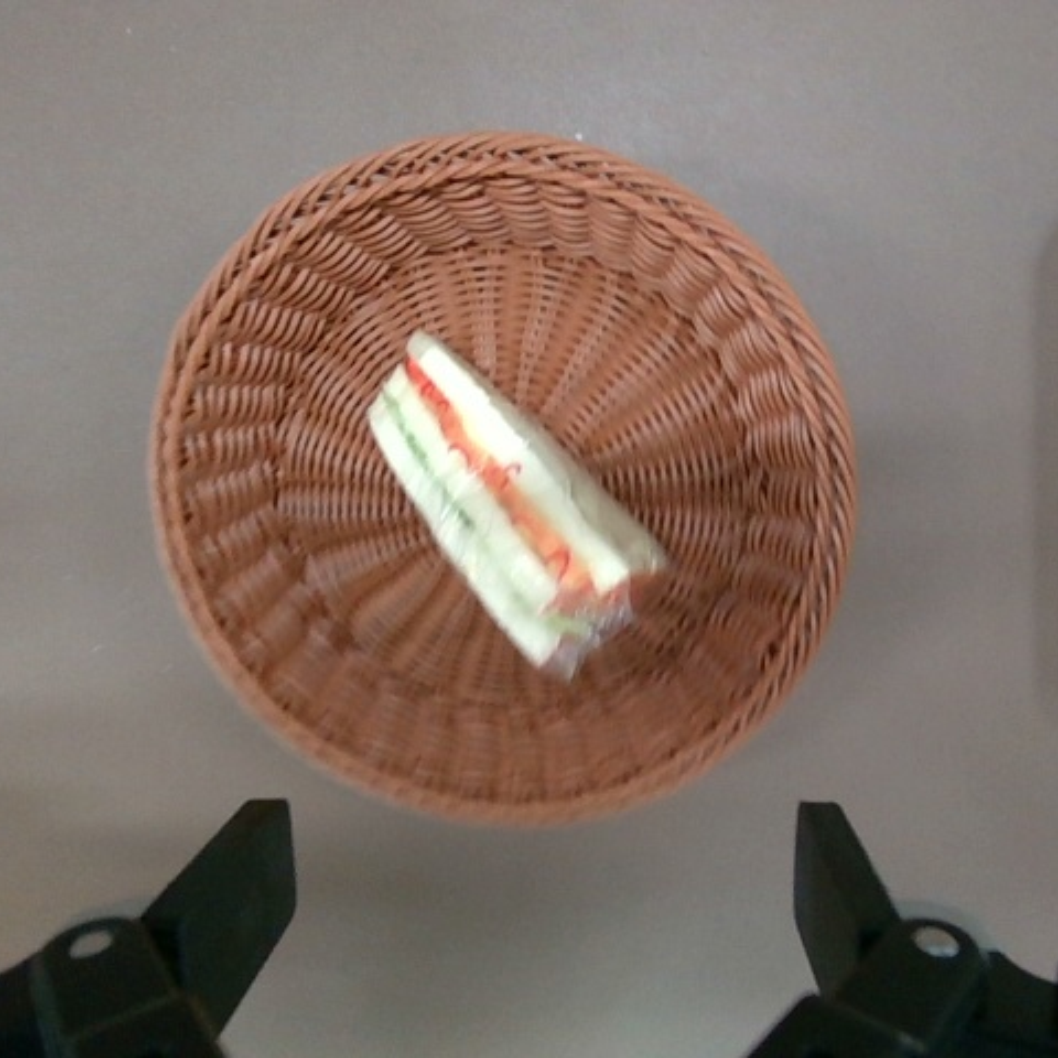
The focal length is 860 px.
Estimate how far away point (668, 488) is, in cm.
39.5
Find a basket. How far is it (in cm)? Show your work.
Position in the image: (254, 640)
Endpoints: (153, 477), (854, 477)
Apparent span = 854 - 153 = 701 px
Actual span ~ 28.7 cm
Depth = focal length * actual span / apparent span = 860 * 28.7 / 701 = 35.2 cm
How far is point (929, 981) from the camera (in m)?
0.10
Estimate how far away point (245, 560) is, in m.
0.38
